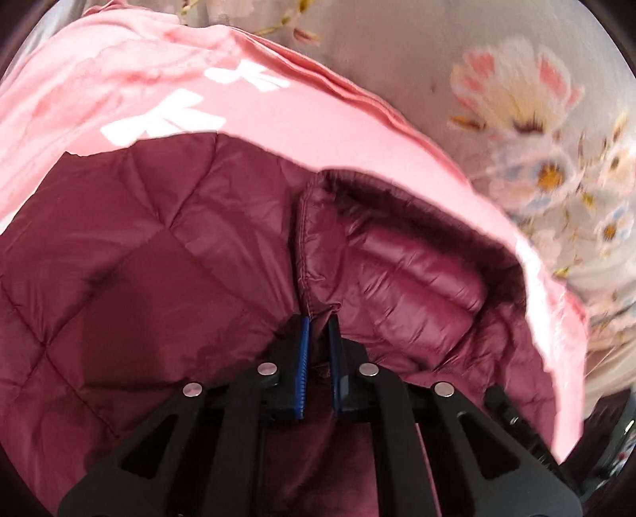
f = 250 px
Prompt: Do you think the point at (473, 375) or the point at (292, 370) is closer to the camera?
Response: That's the point at (292, 370).

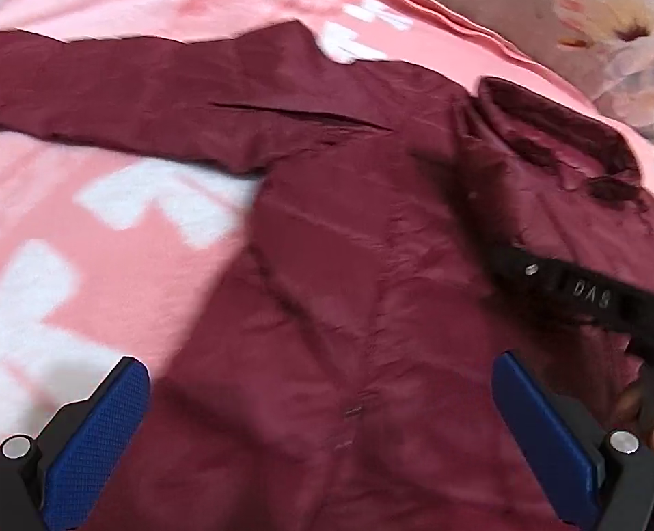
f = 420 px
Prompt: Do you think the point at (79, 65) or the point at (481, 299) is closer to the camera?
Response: That's the point at (481, 299).

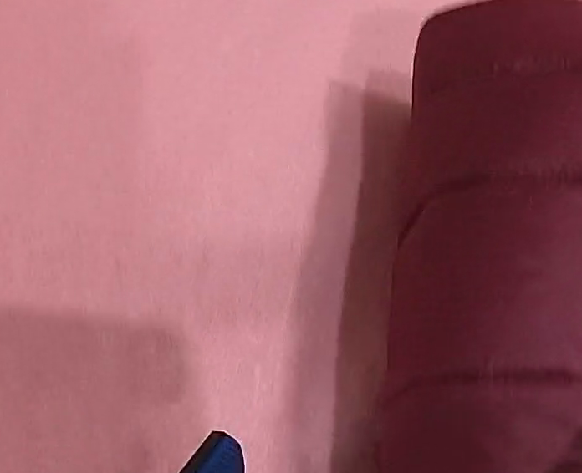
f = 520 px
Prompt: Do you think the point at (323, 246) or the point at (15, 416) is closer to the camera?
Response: That's the point at (15, 416).

